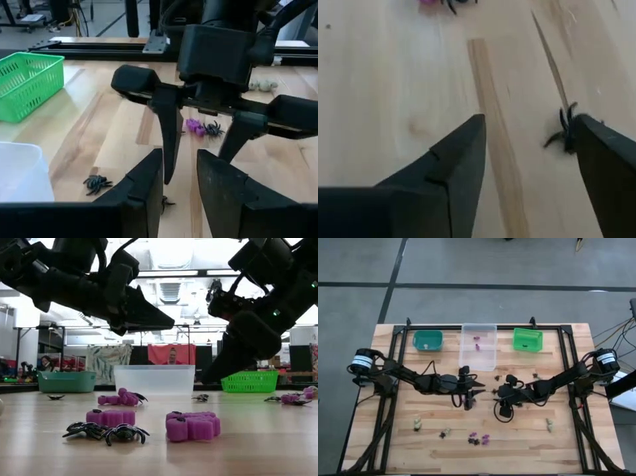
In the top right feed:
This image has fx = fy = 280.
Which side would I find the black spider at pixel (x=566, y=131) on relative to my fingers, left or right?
right
